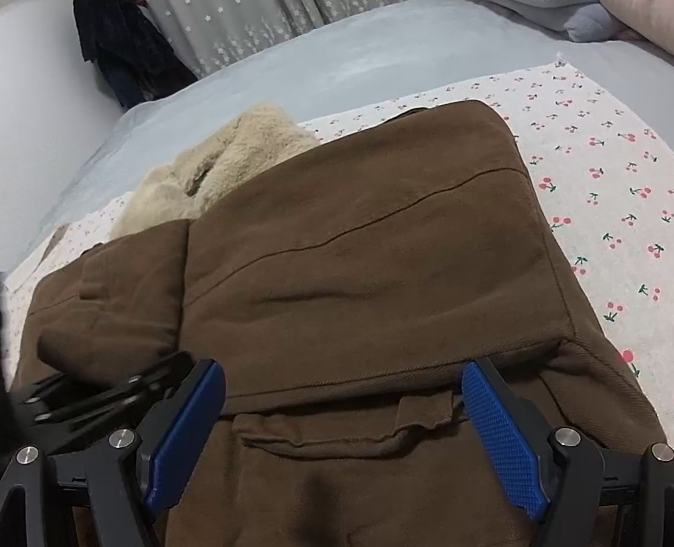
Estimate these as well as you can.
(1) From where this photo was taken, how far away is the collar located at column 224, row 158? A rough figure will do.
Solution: around 31 centimetres
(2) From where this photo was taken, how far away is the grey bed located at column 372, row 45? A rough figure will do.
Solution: around 63 centimetres
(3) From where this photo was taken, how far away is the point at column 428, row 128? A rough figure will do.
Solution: around 24 centimetres
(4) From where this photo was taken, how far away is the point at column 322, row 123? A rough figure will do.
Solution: around 44 centimetres
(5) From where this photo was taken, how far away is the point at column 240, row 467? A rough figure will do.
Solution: around 16 centimetres
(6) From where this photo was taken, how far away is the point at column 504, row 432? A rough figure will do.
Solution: around 8 centimetres
